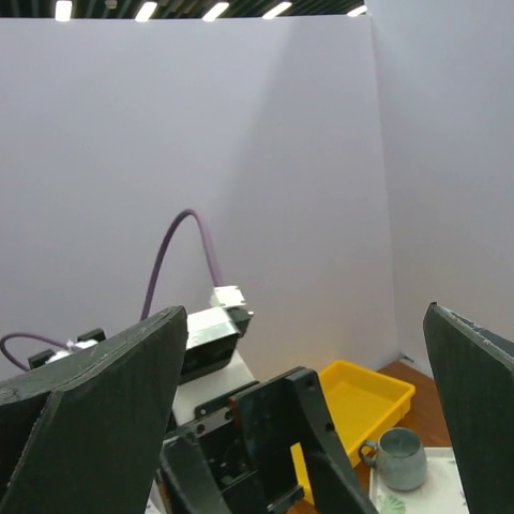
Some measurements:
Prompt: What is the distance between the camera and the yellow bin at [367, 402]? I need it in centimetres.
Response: Around 106.2 centimetres.

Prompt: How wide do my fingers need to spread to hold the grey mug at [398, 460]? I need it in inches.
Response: 4.0 inches wide.

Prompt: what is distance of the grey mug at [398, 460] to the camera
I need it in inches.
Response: Approximately 30.0 inches.

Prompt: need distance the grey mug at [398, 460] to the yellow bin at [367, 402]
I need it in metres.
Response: Straight line: 0.300 metres.

